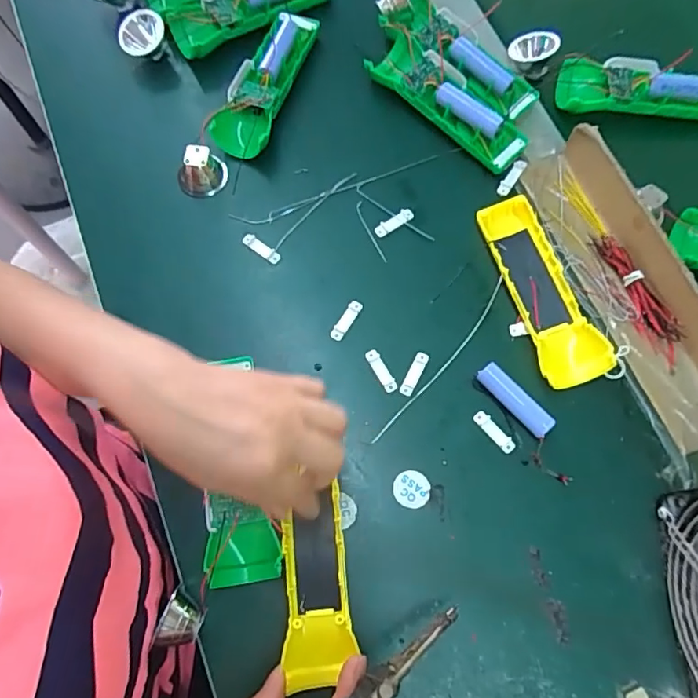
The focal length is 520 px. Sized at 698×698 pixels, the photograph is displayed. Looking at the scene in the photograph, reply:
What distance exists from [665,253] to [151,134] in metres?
0.49

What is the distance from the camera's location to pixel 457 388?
0.42 m

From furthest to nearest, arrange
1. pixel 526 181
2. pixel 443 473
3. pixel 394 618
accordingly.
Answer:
pixel 526 181, pixel 443 473, pixel 394 618

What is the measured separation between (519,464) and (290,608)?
0.20 meters

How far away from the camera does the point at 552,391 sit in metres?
0.41

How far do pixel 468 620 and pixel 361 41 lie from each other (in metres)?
0.54

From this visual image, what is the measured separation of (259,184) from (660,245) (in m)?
0.34

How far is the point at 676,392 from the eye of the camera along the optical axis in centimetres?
41.4

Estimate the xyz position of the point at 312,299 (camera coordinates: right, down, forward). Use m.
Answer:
(-0.031, -0.041, 0.445)

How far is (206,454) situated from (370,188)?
308mm

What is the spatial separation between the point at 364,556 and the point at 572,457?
175 mm

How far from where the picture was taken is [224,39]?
529 mm

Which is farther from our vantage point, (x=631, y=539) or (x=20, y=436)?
(x=631, y=539)

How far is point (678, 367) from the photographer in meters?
0.42

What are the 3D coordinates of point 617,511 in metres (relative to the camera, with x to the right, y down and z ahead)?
(0.198, 0.121, 0.384)

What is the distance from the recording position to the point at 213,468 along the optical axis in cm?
27.1

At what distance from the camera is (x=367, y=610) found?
356mm

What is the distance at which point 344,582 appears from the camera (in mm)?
349

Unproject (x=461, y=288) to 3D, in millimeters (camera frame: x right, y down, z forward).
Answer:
(94, -50, 445)

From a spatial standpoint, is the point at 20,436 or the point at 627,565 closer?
the point at 20,436

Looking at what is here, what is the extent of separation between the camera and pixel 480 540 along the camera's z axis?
0.37m

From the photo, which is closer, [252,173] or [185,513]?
[185,513]

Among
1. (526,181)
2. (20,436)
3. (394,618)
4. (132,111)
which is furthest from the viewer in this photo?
(132,111)
